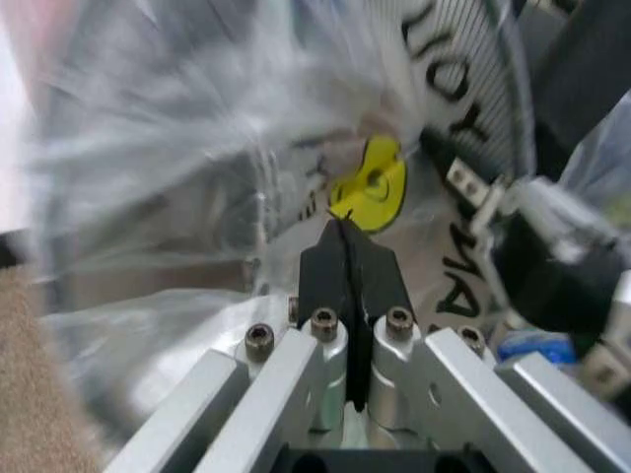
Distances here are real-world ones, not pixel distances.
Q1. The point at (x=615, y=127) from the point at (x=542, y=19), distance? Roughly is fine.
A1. 0.72 m

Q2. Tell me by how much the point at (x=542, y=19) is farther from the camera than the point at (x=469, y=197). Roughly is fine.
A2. 0.87 m

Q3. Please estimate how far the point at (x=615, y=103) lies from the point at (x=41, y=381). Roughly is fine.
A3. 0.92 m

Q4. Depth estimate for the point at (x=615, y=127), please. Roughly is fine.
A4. 0.54 m

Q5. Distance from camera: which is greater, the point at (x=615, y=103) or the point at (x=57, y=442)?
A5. the point at (x=615, y=103)

